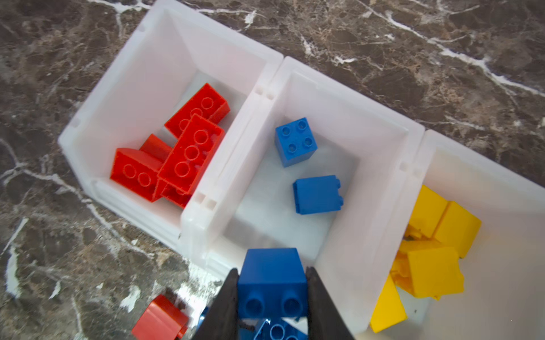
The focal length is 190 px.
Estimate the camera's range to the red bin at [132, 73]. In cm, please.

16.1cm.

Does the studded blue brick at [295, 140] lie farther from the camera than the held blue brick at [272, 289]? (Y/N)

Y.

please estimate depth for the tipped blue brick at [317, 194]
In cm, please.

18.0cm.

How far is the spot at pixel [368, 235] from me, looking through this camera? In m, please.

0.132m.

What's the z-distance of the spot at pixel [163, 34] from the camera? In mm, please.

170mm.

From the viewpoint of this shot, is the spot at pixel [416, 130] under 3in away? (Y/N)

N.

